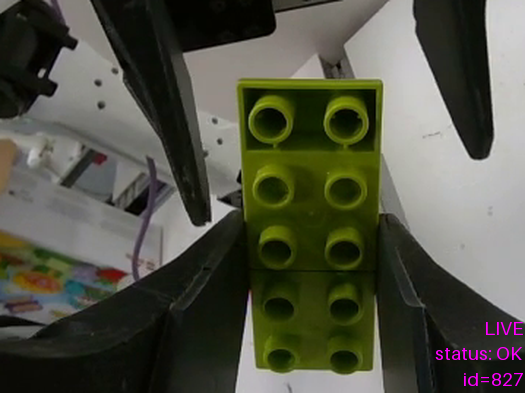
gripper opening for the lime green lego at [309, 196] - 30mm.
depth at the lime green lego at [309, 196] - 129mm.
